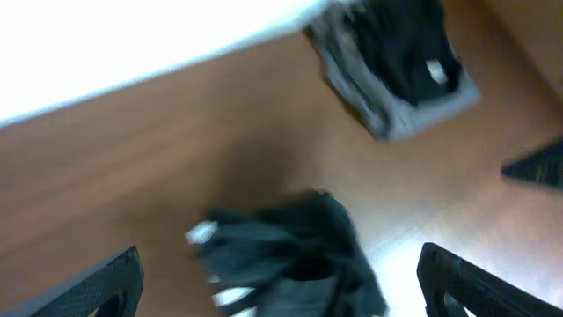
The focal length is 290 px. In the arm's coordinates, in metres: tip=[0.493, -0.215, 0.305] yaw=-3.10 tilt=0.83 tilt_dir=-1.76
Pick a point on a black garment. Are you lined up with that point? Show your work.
Black garment: at (286, 252)
Where the gripper would land if it went straight down: (229, 261)
Offset right in the image: about 0.059 m
Offset up in the image: about 0.011 m
Image right, in the arm's axes = (cos(yaw), sin(yaw)) = (cos(-3.10), sin(-3.10)) = (-0.999, -0.042)
Image up, in the arm's axes = (-sin(yaw), cos(yaw)) = (0.042, -0.999)
Move = offset right * image right + offset up * image up = 0.059 * (-0.999, -0.042) + 0.011 * (0.042, -0.999) = (-0.058, -0.013) m
New position = tip + move = (0.493, -0.215) + (-0.058, -0.013) = (0.435, -0.228) m
Length of the move = sqrt((-0.058)^2 + (-0.013)^2) = 0.059 m
Lined up (within 0.02 m)? 0.059 >= 0.02, so no
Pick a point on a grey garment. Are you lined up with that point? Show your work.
Grey garment: at (393, 120)
Where the gripper would land if it went straight down: (229, 261)
Offset right in the image: about 0.256 m
Offset up in the image: about 0.224 m
Image right, in the arm's axes = (cos(yaw), sin(yaw)) = (cos(-3.10), sin(-3.10)) = (-0.999, -0.042)
Image up, in the arm's axes = (-sin(yaw), cos(yaw)) = (0.042, -0.999)
Move = offset right * image right + offset up * image up = 0.256 * (-0.999, -0.042) + 0.224 * (0.042, -0.999) = (-0.246, -0.235) m
New position = tip + move = (0.493, -0.215) + (-0.246, -0.235) = (0.247, -0.450) m
Length of the move = sqrt((-0.246)^2 + (-0.235)^2) = 0.340 m
Lined up (within 0.02 m)? 0.340 >= 0.02, so no
